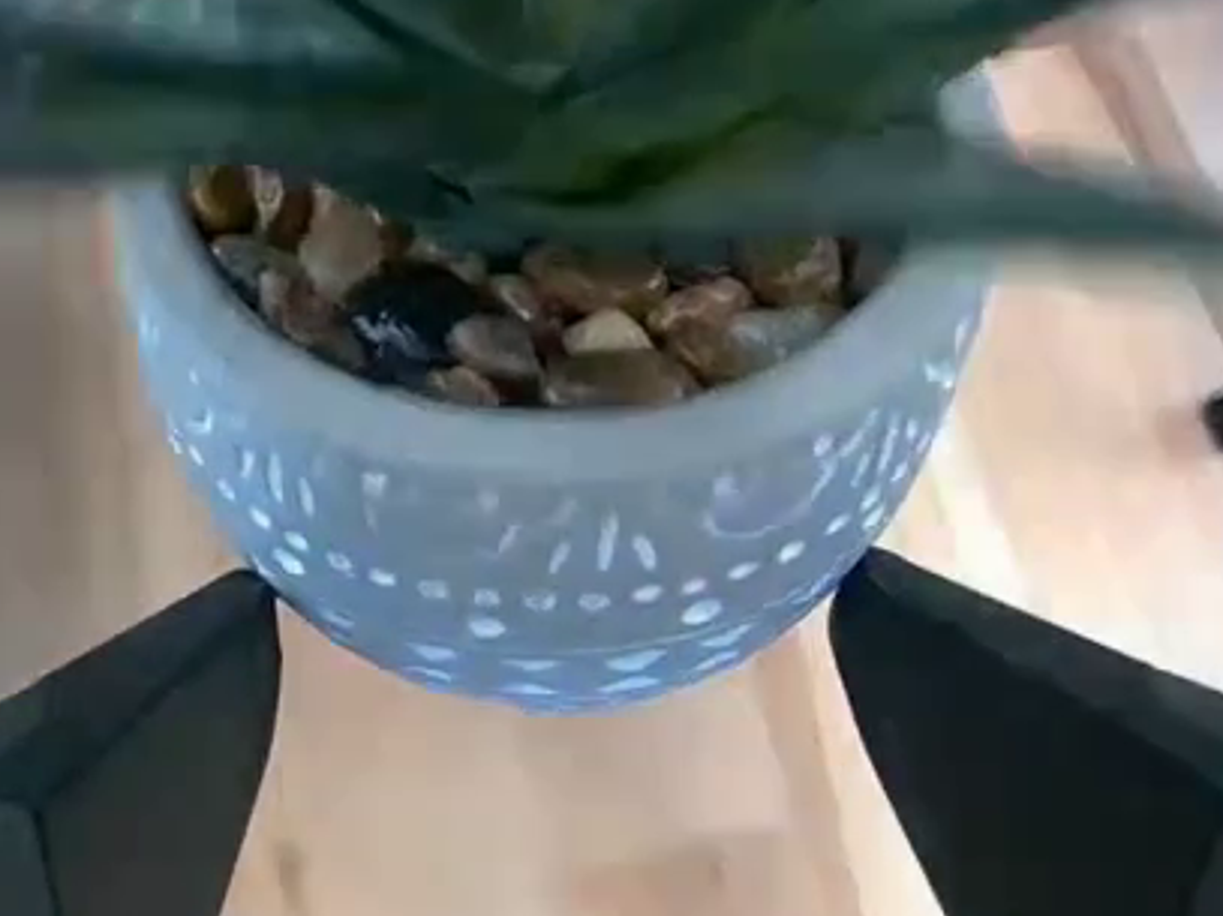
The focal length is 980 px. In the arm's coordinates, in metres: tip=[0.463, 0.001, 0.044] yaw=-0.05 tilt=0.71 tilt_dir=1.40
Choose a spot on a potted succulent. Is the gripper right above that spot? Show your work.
Potted succulent: at (548, 473)
Where the gripper would land: (568, 610)
Gap right in the image ≈ -0.010 m
Gap up in the image ≈ 0.000 m
Image right, in the arm's axes = (cos(yaw), sin(yaw)) = (cos(-0.05), sin(-0.05)) = (0.999, -0.050)
Image up, in the arm's axes = (-sin(yaw), cos(yaw)) = (0.050, 0.999)
Move = gap right × image right + gap up × image up = -0.010 × (0.999, -0.050) + 0.000 × (0.050, 0.999) = (-0.010, 0.001) m
Target = tip + move = (0.463, 0.001) + (-0.010, 0.001) = (0.453, 0.002) m
Length of the move = √((-0.010)² + 0.001²) = 0.010 m
Lined up (within 0.02 m)? 0.010 < 0.02, so yes
